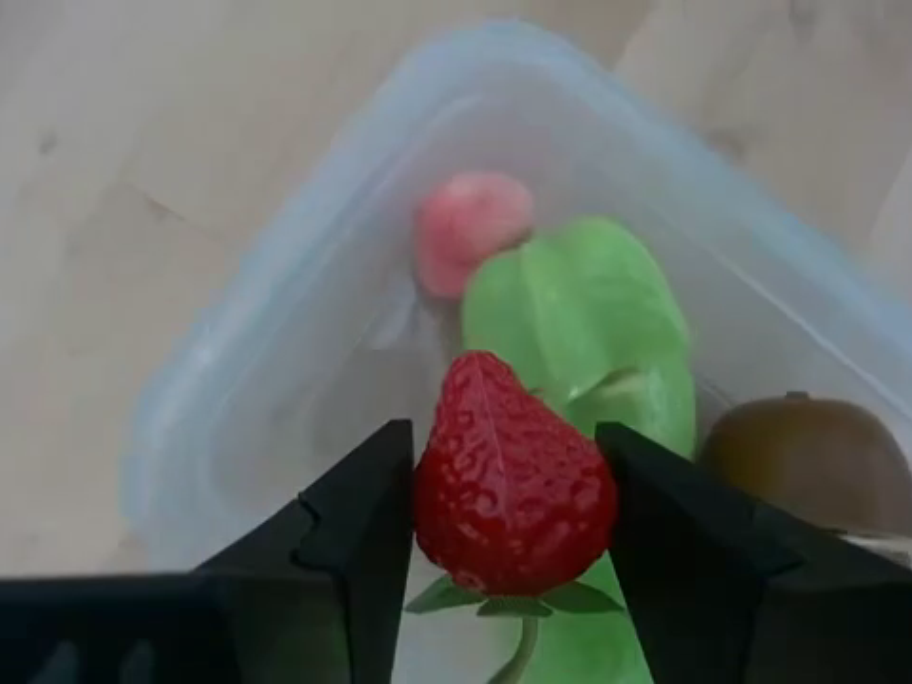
(1) Would moving the brown kiwi a bit to the left, as the camera sees it, bring it sideways closer to the pale pink strawberry at x=475, y=227?
Solution: Yes
(2) If a robot misplaced the pale pink strawberry at x=475, y=227 onto the brown kiwi's location, which direction in the image fixes it, left or right?
Solution: Left
(3) If a second camera were placed far out along the first camera's view direction, facing back at it, which object would it see as closer, the red strawberry at x=508, y=504 or the brown kiwi?
Solution: The brown kiwi
